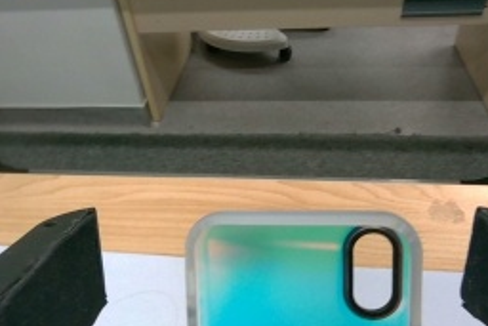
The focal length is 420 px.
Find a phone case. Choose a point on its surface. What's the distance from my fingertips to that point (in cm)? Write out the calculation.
Where the fingertips would meet: at (279, 223), depth ~ 11.2 cm
Phone case: at (304, 315), depth ~ 13.7 cm
Ahead = object depth - fingertip depth = 13.7 - 11.2 = 2.5 cm
Right of the fingertips ~ 1.0 cm
Down from the fingertips ~ 3.2 cm
Distance = sqrt(ahead**2 + right**2 + down**2) = sqrt(2.5**2 + 1.0**2 + 3.2**2) = 4.2 cm
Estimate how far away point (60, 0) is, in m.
1.201
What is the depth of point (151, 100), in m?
1.438
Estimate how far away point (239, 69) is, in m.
1.736
